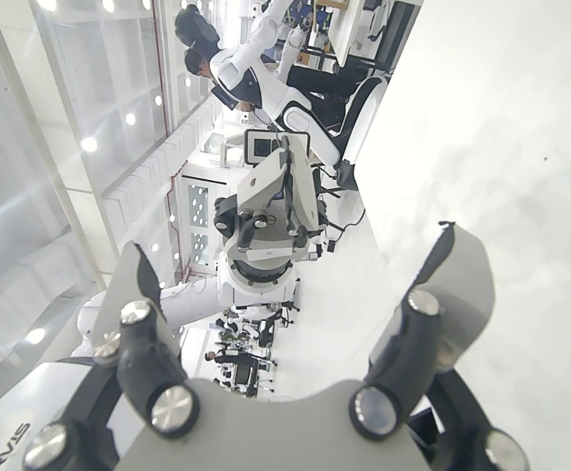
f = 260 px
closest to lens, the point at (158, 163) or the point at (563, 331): The point at (563, 331)
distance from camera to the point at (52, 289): 3.52 metres
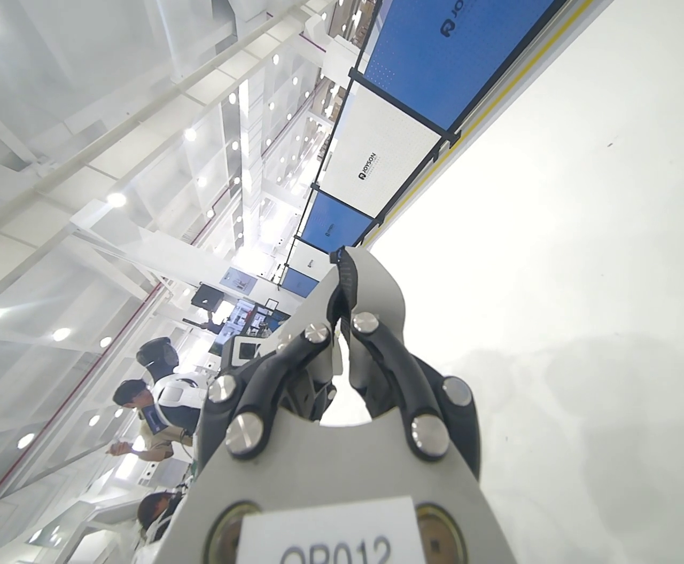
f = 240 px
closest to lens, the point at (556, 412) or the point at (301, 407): The point at (301, 407)
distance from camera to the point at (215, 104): 3.32 metres
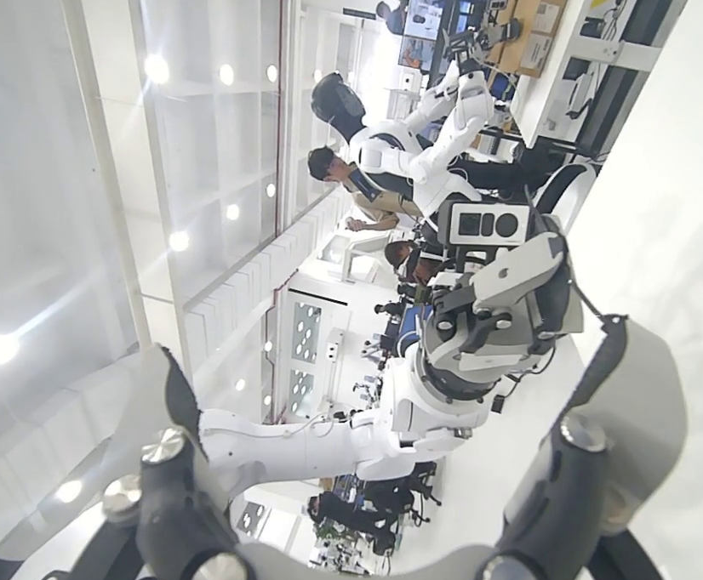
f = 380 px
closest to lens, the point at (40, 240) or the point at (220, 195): The point at (40, 240)
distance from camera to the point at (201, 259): 4.36 metres
